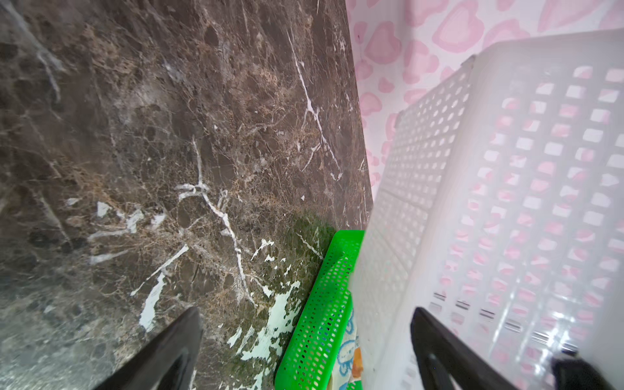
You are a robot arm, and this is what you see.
What forward distance along the tool axis separates the fingertips from the green perforated plastic basket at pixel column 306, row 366? Answer in mm. 138
Q: in the gripper's own frame, how should the end effector translate to align with the green perforated plastic basket? Answer in mm. Positive means right and up. +7, -301
